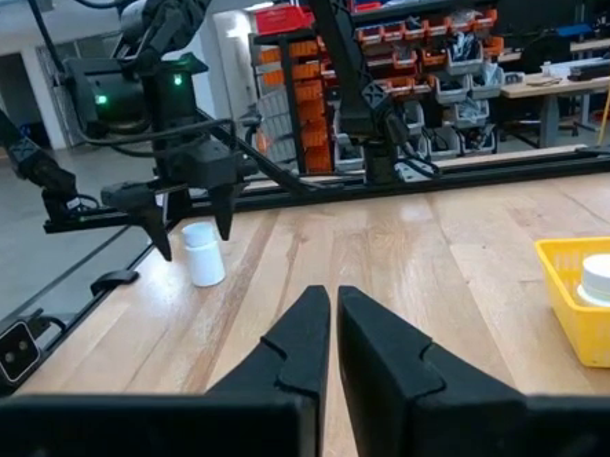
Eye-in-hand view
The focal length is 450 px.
The point at (274, 62) — depth? Measure in metres. -> around 2.58m
The point at (551, 428) from the point at (201, 357), distance? Measure in metres. -> around 0.40m
Which is the closer of the two, the point at (544, 109) or the point at (201, 357)? -> the point at (201, 357)
